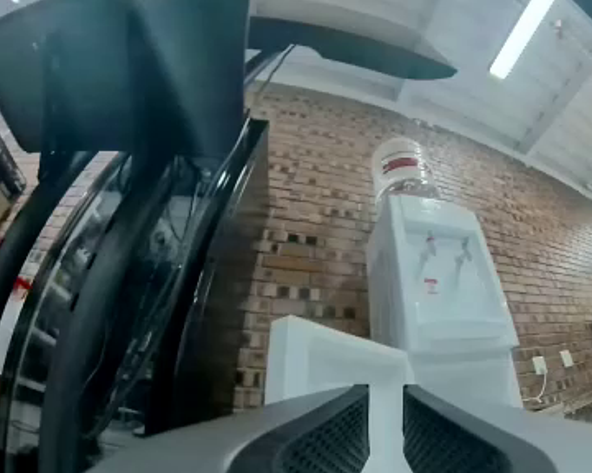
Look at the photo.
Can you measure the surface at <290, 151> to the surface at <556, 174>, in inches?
~127.5 inches
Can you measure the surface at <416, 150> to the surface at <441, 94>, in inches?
~70.8 inches
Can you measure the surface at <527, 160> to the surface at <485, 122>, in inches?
~26.2 inches
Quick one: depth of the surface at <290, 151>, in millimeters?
~1370 millimeters
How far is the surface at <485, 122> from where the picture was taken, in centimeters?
~207.2 centimeters
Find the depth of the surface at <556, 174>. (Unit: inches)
~77.5 inches
